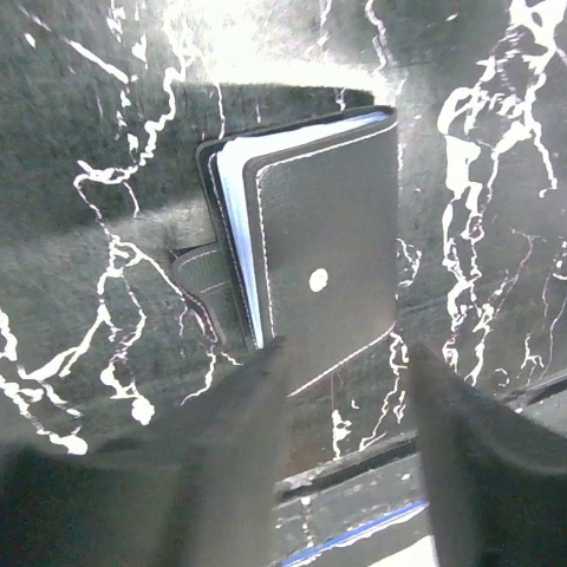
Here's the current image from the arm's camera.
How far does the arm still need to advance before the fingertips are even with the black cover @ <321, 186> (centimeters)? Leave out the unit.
5.6
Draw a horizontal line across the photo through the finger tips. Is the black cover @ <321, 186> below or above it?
above
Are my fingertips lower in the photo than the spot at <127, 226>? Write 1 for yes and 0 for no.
1
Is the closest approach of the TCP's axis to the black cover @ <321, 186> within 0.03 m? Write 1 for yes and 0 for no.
1
